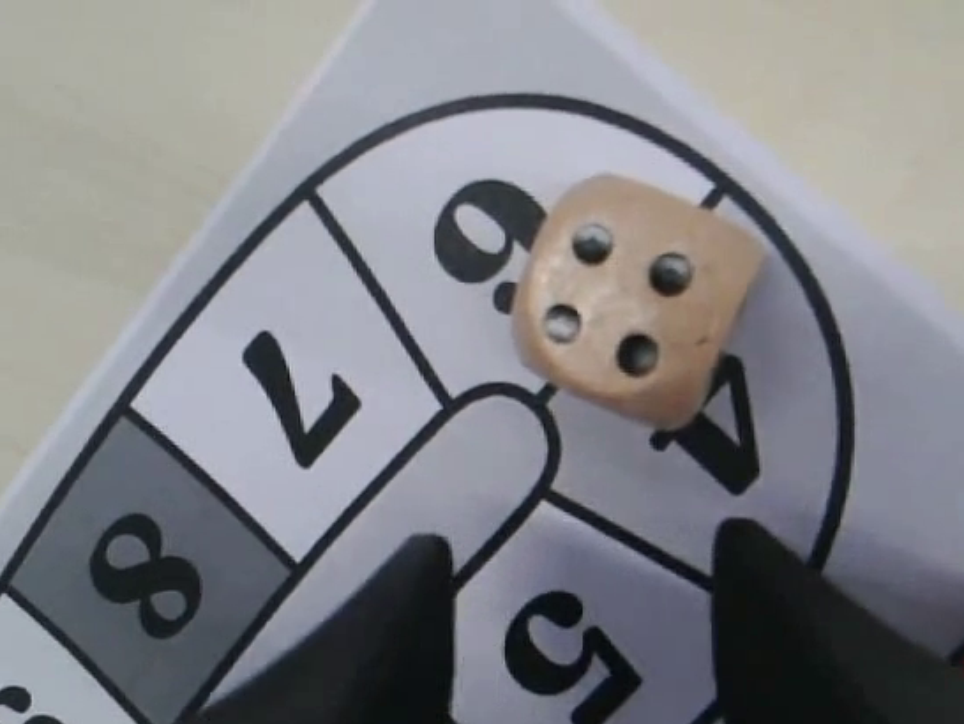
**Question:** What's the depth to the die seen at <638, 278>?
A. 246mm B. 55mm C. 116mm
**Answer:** C

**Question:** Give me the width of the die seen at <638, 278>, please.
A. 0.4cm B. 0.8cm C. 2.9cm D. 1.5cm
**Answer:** C

